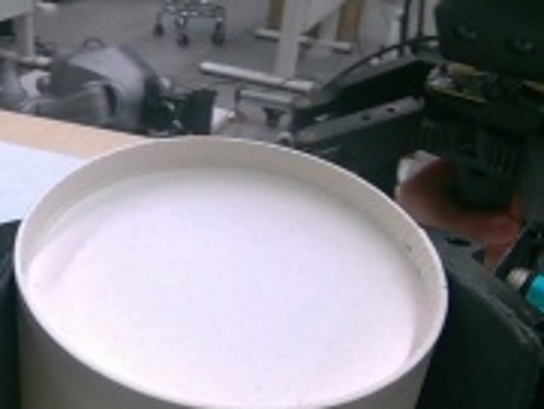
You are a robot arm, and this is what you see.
Query: How far is the point at (506,326) from where the picture was taken? Answer in cm.
Result: 8.4
Query: How far is the point at (40,139) from me, looking through this camera? Answer in cm.
Result: 63.4
Query: Between the point at (506,326) and the point at (265,76), what's the distance? Answer in cm.
Result: 275.4
Query: what is distance of the point at (389,230) to the camera
Answer in cm.
Result: 10.4
Query: Does the point at (265,76) appear deeper in the image than the point at (226,299)?
Result: yep
Query: How much is the distance from the point at (226,299) to the point at (151,88)? Answer in cm.
Result: 204.8
Query: Camera-to-point at (151,88) range? Answer in cm.
Result: 206.6
